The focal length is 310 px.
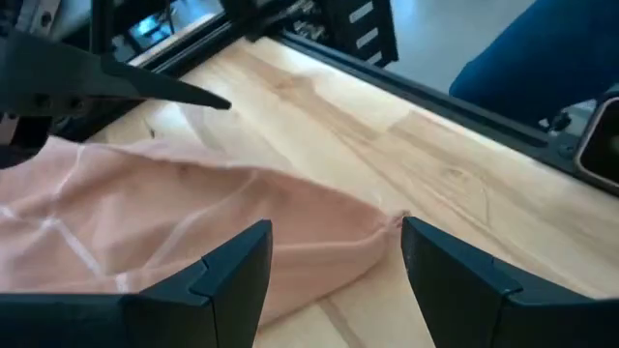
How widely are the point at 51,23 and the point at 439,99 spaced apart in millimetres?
229

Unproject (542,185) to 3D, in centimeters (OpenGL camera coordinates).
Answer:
(12.3, -0.5, -16.5)

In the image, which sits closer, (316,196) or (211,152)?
(316,196)

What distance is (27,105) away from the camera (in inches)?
4.75

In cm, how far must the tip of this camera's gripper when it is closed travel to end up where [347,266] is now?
6.5

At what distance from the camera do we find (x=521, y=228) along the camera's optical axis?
0.509ft

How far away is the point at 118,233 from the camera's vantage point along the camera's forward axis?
0.248 m

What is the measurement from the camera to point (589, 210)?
0.150 meters

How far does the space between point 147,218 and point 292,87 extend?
17.7 cm

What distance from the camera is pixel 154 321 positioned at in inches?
1.47

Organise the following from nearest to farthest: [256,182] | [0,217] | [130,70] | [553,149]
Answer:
[130,70] < [553,149] < [256,182] < [0,217]

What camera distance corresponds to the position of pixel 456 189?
0.180m

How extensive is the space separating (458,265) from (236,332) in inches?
2.06

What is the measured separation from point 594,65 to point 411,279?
26.75 inches

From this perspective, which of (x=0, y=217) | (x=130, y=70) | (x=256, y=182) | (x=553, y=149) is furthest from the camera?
(x=0, y=217)

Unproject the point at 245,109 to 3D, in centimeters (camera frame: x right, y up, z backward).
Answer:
(-6.7, 6.7, -31.3)

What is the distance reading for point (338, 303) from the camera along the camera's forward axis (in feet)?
0.532

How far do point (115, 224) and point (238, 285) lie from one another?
24.2 centimetres

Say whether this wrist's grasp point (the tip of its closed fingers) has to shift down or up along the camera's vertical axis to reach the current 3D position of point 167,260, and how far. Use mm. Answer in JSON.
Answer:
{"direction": "down", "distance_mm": 40}

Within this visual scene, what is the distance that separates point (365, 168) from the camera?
0.213 m

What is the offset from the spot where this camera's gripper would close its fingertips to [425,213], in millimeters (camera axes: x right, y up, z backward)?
(54, -2, -69)

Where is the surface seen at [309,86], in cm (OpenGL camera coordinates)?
(-0.3, 8.7, -30.1)

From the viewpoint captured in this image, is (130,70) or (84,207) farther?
(84,207)

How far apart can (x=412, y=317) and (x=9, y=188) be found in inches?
16.64

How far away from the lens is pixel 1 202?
0.326m

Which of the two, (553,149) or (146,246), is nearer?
(553,149)

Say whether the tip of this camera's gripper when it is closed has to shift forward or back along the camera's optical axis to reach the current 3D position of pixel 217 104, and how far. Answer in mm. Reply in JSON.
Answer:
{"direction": "forward", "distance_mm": 41}
